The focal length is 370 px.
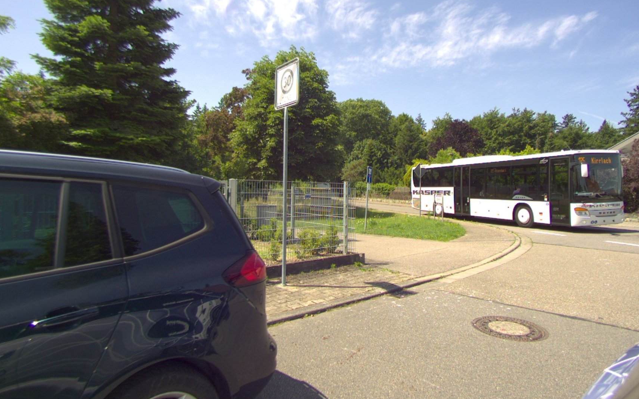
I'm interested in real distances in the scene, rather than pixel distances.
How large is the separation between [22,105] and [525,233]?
15670mm

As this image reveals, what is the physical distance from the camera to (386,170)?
54.7 meters

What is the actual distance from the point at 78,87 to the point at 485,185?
16989 mm

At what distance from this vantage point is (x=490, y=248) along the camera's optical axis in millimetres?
9727

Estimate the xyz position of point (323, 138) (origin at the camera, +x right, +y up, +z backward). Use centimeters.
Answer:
(24, 317, -1997)

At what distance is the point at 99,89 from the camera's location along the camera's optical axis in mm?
9856

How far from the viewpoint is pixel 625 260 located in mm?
8125

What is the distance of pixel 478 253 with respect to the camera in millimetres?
8852

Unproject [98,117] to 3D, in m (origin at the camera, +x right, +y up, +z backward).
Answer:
(-5.96, 2.15, -9.95)

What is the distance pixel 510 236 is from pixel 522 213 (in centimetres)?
506

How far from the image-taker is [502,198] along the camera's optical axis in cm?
1727

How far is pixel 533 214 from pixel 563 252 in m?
7.24

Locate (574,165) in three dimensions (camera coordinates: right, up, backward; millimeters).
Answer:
(9439, 1201, -13731)

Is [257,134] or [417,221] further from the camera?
[257,134]

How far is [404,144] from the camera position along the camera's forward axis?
71.9m

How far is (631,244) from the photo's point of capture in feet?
34.4

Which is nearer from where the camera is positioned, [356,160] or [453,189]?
[453,189]

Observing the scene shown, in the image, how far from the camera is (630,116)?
72.8 metres

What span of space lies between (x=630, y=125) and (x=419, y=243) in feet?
304

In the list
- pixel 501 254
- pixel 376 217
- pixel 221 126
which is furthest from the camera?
pixel 221 126

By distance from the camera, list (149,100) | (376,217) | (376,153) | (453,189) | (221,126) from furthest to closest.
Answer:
(376,153) → (221,126) → (453,189) → (376,217) → (149,100)

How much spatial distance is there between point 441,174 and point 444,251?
1661 centimetres

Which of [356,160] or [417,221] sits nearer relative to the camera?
[417,221]
